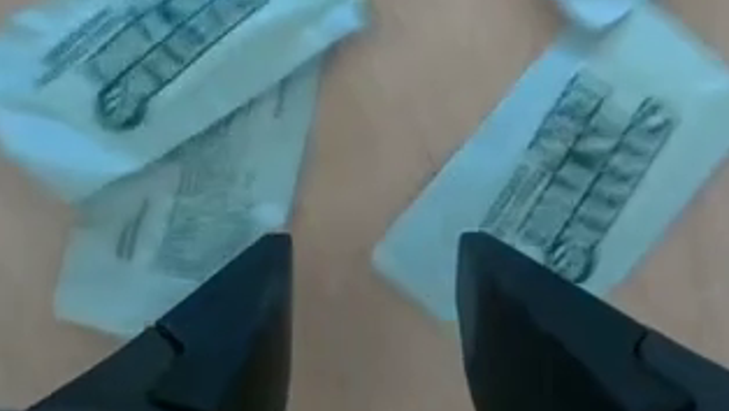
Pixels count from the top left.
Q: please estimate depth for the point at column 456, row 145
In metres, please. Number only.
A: 0.129
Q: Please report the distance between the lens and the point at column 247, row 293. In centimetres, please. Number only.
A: 8.6
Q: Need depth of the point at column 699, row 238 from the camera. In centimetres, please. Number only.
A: 13.2
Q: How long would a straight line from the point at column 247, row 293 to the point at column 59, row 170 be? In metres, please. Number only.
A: 0.056
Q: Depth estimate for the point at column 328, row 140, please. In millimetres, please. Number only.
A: 127
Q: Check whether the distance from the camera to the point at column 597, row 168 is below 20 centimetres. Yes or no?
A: Yes.
